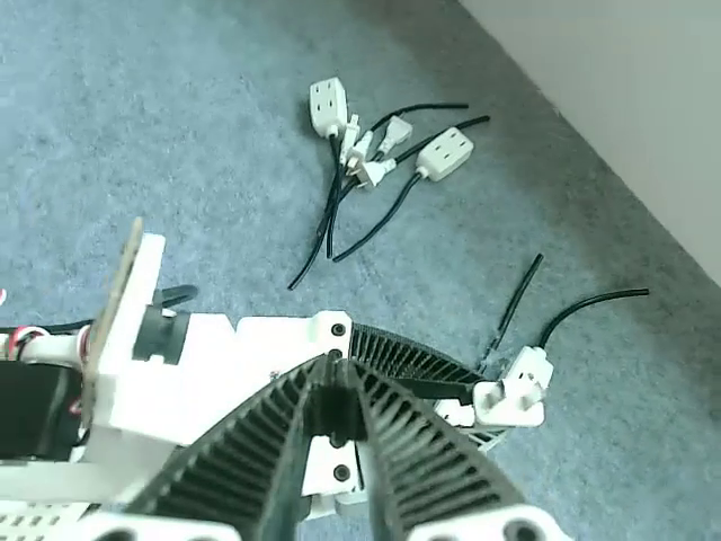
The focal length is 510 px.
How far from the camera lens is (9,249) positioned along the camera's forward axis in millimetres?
379

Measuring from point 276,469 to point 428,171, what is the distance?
41.4cm

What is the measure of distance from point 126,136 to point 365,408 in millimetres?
433

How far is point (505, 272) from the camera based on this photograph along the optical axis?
17.61 inches

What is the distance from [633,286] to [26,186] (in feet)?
1.722

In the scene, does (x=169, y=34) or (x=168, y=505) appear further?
(x=169, y=34)

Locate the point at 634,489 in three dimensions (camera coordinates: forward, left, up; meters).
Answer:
(0.374, -0.190, -0.161)

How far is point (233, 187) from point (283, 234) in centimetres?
6.4

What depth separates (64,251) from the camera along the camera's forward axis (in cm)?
38.6

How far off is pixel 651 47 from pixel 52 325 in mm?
505

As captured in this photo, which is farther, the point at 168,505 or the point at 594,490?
the point at 594,490

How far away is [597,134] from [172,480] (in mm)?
515

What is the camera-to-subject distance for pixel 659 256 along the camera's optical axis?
19.21 inches

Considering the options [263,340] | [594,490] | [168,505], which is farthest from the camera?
[594,490]

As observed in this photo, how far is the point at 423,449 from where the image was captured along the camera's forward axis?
9.0cm

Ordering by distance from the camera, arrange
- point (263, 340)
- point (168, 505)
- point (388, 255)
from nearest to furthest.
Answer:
point (168, 505), point (263, 340), point (388, 255)

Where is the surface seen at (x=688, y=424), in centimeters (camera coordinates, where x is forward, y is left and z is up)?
(40.8, -25.1, -12.3)

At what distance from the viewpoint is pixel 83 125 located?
445 mm

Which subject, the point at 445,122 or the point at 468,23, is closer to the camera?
the point at 445,122

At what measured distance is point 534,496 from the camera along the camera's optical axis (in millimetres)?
359

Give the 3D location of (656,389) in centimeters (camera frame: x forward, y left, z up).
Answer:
(41.8, -23.0, -9.7)

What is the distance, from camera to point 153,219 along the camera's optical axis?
41.2cm

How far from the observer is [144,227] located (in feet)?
1.334
